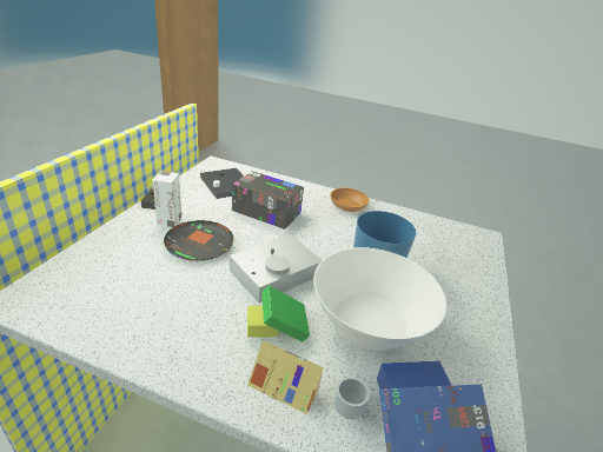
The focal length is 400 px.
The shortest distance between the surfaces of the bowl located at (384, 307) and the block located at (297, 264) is 2.2 in.
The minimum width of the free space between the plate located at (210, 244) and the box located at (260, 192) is 3.5 in.
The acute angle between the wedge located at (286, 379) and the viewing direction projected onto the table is 69°.
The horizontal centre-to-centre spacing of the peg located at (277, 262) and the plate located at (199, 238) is 8.9 in.
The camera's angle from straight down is 57°.
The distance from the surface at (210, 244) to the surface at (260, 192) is 7.5 in.
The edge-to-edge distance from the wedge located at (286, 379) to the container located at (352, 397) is 1.1 in.
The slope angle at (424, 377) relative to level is 0°.
